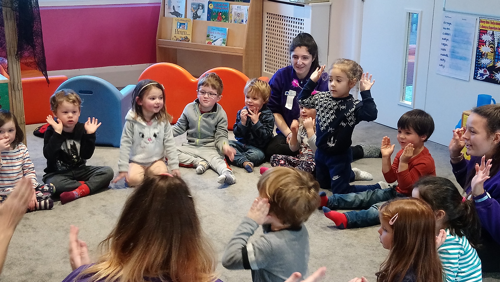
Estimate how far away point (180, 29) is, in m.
5.258
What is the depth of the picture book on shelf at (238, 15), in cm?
493.8
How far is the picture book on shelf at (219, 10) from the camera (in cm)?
503.9
